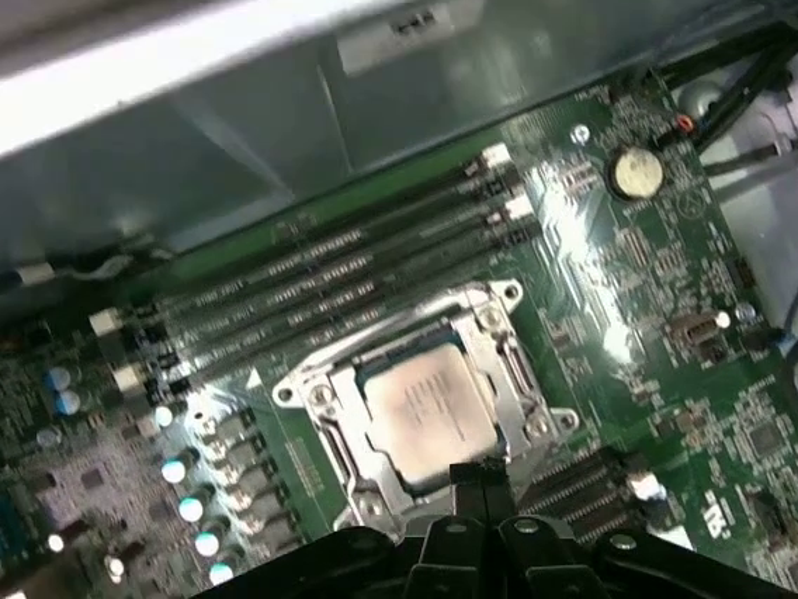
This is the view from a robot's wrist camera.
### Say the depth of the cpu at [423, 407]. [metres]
0.207 metres

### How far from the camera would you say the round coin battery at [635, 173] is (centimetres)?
22.1 centimetres

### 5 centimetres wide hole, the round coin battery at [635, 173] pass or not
Yes

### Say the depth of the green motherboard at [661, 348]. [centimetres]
22.7 centimetres

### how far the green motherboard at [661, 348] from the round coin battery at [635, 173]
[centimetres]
7.1 centimetres

